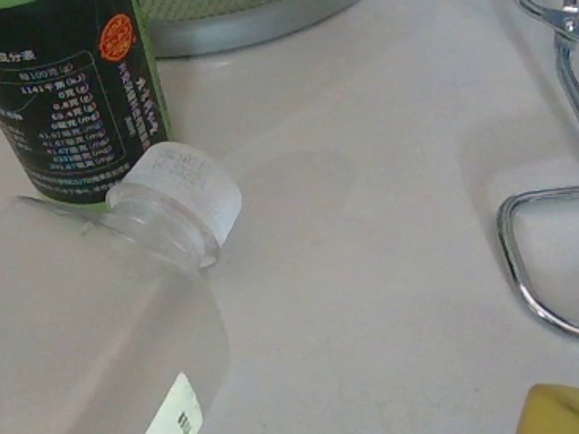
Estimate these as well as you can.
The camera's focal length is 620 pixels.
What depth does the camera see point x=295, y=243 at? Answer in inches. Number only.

7.3

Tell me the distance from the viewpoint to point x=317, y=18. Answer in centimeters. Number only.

24.0

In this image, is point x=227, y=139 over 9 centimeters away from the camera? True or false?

True

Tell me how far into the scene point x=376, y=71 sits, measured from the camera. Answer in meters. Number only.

0.226

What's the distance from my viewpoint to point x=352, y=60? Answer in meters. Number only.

0.230

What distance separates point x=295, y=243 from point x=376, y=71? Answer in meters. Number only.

0.079

